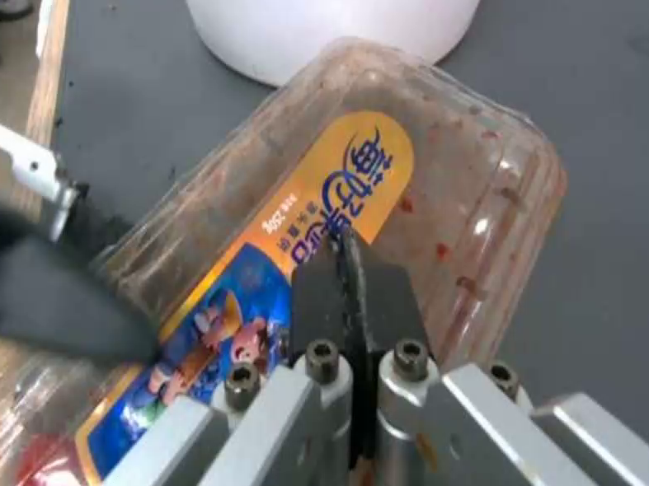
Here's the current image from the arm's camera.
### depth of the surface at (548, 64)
Roughly 22.2 centimeters

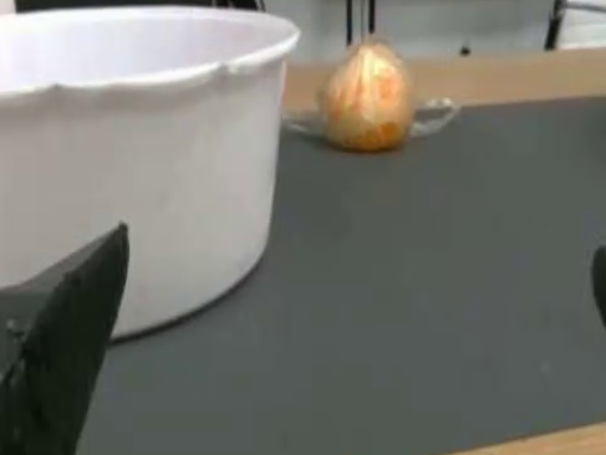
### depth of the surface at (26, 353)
Roughly 8.8 centimeters

